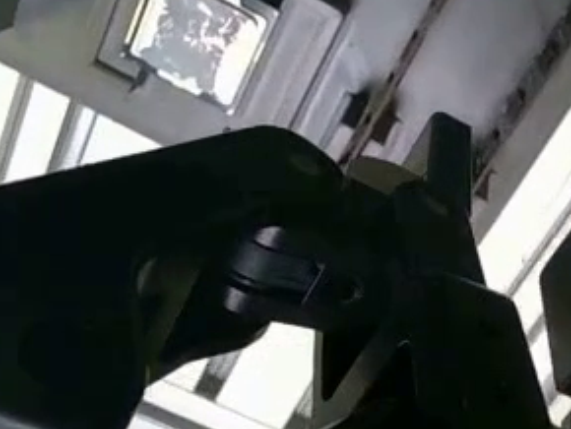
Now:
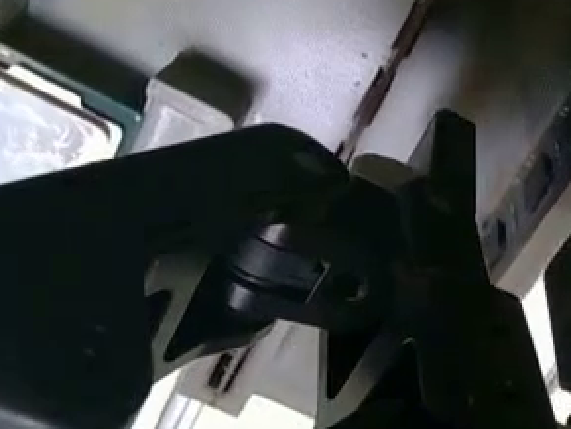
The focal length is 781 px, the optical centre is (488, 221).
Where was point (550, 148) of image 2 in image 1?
[556, 36]
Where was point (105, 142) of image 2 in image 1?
[254, 30]
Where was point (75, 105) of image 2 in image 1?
[236, 3]
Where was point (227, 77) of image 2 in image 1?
out of view
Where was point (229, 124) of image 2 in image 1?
[339, 18]
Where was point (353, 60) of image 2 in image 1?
out of view
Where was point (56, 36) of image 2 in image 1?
out of view
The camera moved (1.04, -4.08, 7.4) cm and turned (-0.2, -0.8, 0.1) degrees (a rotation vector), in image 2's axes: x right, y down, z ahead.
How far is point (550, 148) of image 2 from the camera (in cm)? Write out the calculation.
Same point in image 1: (556, 36)
Lens distortion: small
Without the rotation = (556, 36) rotated by (0.2, 0.8, -0.1) degrees = (567, 33)
Shift in y = 33 - 148 = -115 px
Pixels from centre = 33 - 221 = -188 px
Depth = (focal length · move down - pixels from centre · move ahead) / shift = (781 · (-4.08) - (-188) · 7.4) / (-115) = (-3186.48 - (-1391.2)) / (-115) = -1795.28 / (-115) = 15.6 cm
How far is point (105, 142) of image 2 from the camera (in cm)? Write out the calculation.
Same point in image 1: (254, 30)
Lens distortion: small
Without the rotation = (254, 30) rotated by (0.2, 0.8, -0.1) degrees = (265, 28)
Shift in x = 265 - 105 = 160 px
Pixels from centre = 265 - 488 = -223 px
Depth = (focal length · move right - pixels from centre · move ahead) / shift = (781 · 1.04 - (-223) · 7.4) / 160 = (812.24 - (-1650.2)) / 160 = 2462.44 / 160 = 15.4 cm
